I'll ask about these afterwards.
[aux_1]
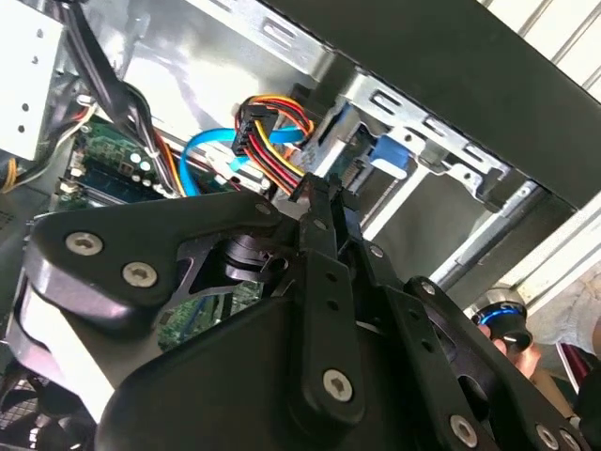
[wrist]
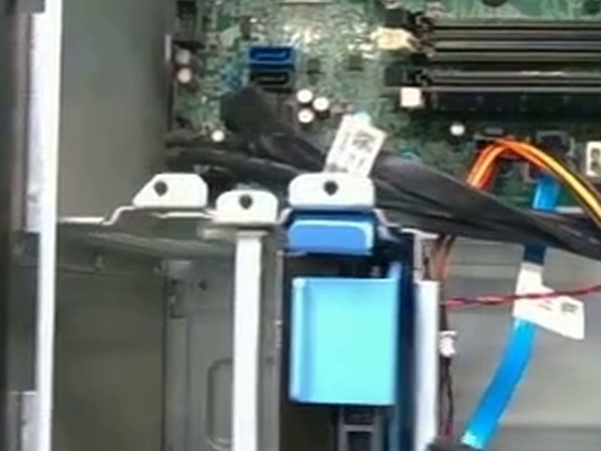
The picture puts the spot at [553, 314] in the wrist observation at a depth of 0.27 metres.
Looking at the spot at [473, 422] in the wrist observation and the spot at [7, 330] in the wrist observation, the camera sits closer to the spot at [7, 330] in the wrist observation.
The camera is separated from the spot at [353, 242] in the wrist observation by 0.18 metres.
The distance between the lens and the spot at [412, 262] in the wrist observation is 0.19 metres.
